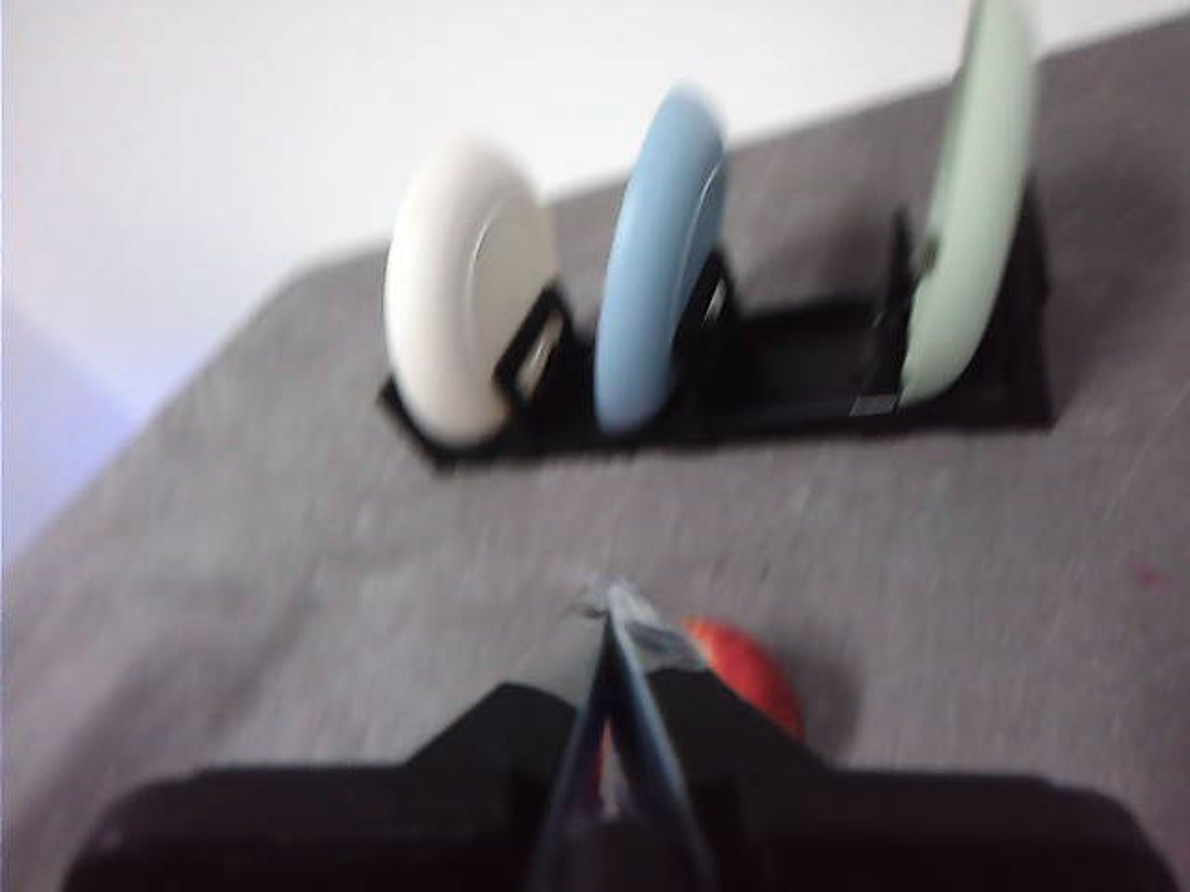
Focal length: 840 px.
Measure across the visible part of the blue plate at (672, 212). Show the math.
Physical size: about 18.2 cm
Edge pixels: (617, 432), (700, 98)
Size in pixels = sqrt((700 - 617)^2 + (432 - 98)^2) = 344 px
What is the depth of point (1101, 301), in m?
0.451
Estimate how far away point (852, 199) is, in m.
0.638
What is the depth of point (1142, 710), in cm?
30.2
